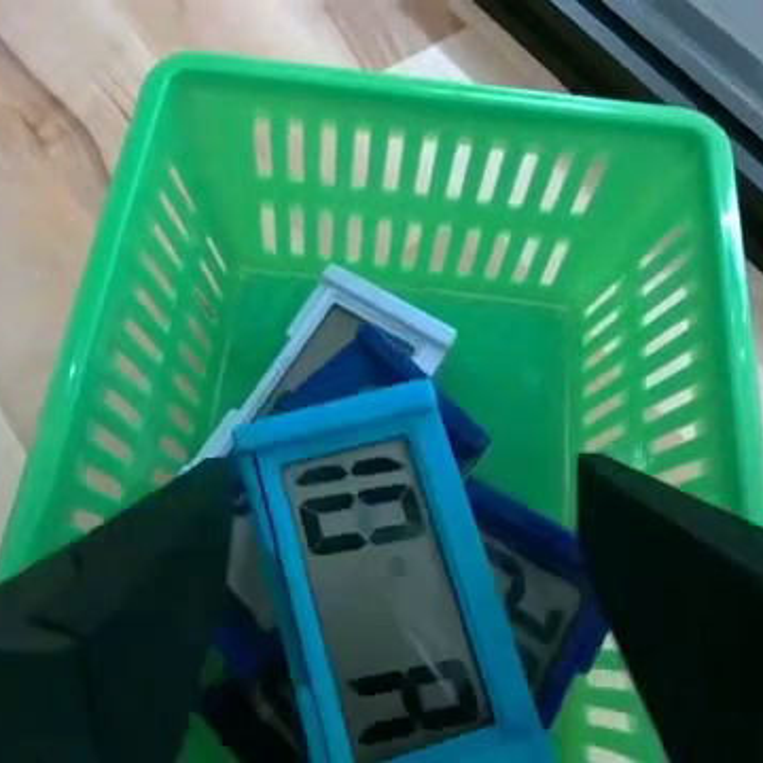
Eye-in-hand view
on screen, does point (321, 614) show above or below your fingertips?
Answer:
below
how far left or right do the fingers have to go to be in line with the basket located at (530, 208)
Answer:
0.028 m right
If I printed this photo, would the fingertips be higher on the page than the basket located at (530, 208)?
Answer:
no
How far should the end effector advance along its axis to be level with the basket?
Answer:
0.057 m
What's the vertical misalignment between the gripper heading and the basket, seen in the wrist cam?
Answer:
0.037 m up
